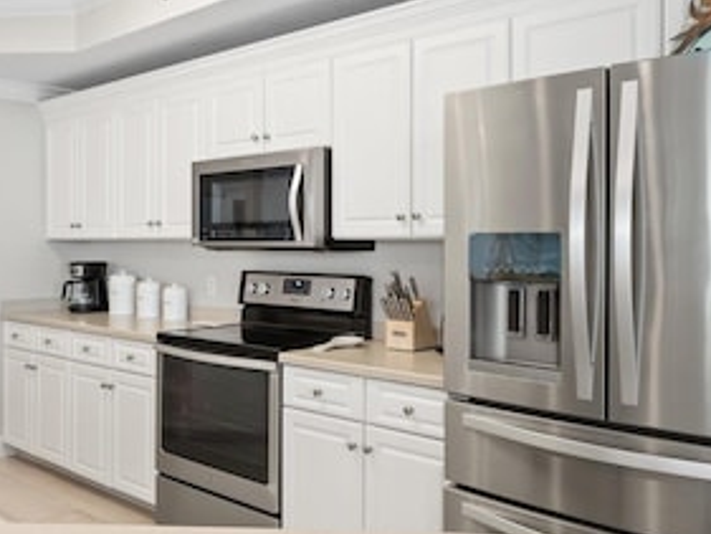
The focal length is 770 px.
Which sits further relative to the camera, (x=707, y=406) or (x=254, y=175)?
(x=254, y=175)

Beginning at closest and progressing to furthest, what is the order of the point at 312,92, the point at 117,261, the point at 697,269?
the point at 697,269
the point at 312,92
the point at 117,261

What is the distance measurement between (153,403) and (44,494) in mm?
936

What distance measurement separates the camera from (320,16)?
11.2 ft

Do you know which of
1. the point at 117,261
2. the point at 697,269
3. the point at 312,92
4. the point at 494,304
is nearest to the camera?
the point at 697,269

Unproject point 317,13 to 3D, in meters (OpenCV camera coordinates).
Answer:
(-0.18, -1.10, 3.36)

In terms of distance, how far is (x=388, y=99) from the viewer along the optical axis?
3.06 meters

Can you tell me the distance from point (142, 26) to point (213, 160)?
2.27 feet

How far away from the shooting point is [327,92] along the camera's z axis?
3.23 meters

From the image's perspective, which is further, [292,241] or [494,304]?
[292,241]

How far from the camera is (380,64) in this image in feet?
10.1

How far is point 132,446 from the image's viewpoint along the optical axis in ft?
11.7

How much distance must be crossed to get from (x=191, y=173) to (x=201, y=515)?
1595 millimetres

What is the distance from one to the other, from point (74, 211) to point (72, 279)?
0.44 meters

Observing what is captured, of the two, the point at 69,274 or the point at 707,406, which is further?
the point at 69,274

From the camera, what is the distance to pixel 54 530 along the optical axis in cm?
95

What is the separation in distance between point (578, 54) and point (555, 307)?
0.93m

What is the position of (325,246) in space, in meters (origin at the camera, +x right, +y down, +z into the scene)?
(-0.15, -0.09, 3.29)

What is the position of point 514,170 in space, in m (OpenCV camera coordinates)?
(0.41, -0.26, 2.23)

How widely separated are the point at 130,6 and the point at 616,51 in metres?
2.03

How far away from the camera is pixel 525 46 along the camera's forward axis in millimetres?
2755

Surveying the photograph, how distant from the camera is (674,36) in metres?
2.46

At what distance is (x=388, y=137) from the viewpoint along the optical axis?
3068 millimetres
